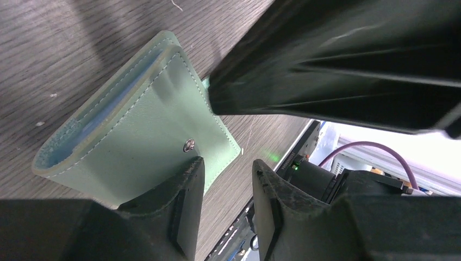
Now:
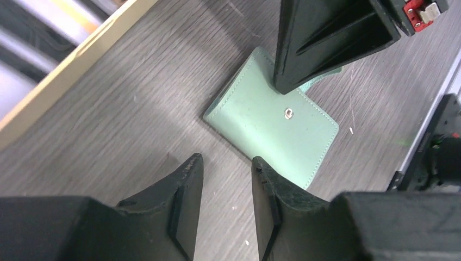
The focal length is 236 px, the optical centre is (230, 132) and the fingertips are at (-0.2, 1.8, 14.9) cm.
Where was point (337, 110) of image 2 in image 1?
[238, 130]
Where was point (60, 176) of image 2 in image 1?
out of view
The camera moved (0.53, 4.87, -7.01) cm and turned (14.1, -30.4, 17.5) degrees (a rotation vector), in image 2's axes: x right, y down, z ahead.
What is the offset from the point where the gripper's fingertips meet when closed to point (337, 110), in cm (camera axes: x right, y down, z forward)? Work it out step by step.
Match in image 1: (238, 130)
Lens distortion: small
Without the rotation = (238, 130) rotated by (-14.1, 30.4, -17.5) degrees = (389, 170)
Shift in y = 170 - 110 = 60 px
Pixels from centre = 170 - 132 = 38 px
Depth = (focal length * move down - pixels from centre * move ahead) / shift = (236 * 4.87 - 38 * (-7.01)) / 60 = (1149.32 - (-266.38)) / 60 = 1415.7 / 60 = 23.6 cm
Right of the camera ≈ 10.9 cm
Down from the camera ≈ -2.2 cm
Offset = (right, down, depth) - fingertips = (10.9, -2.2, 23.6) - (-0.2, 1.8, 14.9) = (11.1, -4.0, 8.7) cm
If I closed now, would that point be between the fingertips? no
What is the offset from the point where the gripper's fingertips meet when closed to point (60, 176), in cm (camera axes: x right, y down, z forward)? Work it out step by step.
Match in image 1: out of view, so can't triangulate
Depth by eye ≈ 13.5 cm
Right of the camera ≈ -9.9 cm
Down from the camera ≈ 2.6 cm
Offset = (right, down, depth) - fingertips = (-9.9, 2.6, 13.5) - (-0.2, 1.8, 14.9) = (-9.7, 0.8, -1.4) cm
If I closed now, would that point be between the fingertips? no
